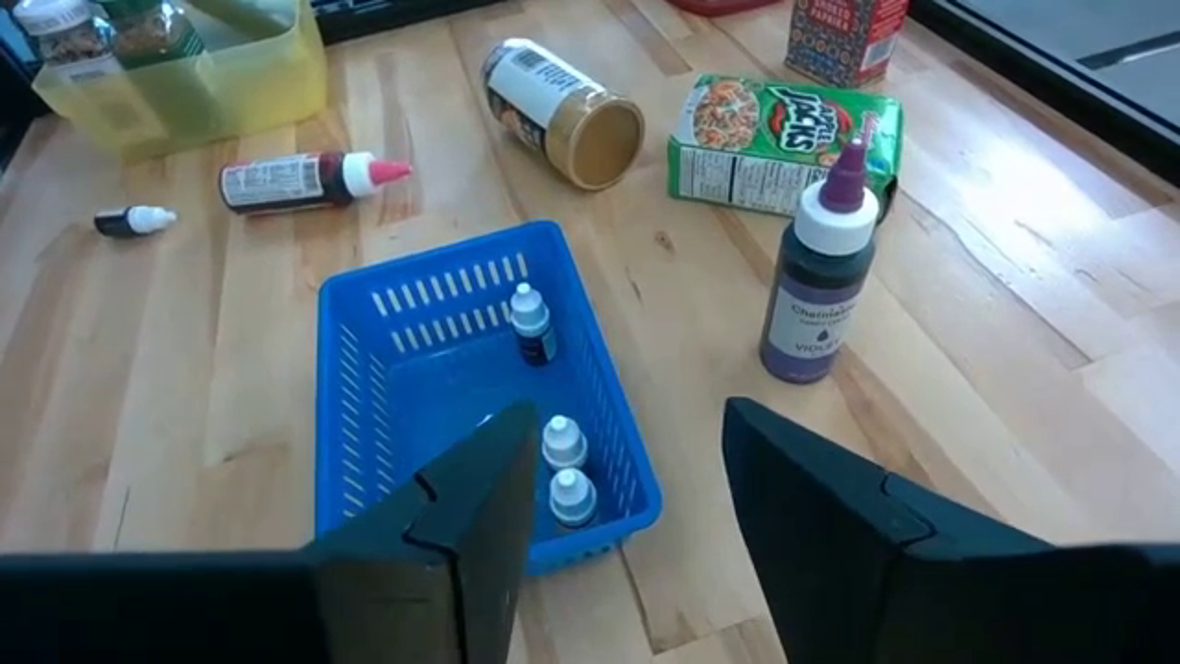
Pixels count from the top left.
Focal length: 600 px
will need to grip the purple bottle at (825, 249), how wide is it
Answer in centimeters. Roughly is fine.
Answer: I'd put it at 3 centimeters.
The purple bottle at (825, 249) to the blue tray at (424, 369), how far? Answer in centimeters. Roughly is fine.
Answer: 20 centimeters
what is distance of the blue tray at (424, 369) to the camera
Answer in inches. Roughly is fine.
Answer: 12 inches or so.
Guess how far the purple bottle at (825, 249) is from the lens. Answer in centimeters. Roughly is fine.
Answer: It's about 22 centimeters away.
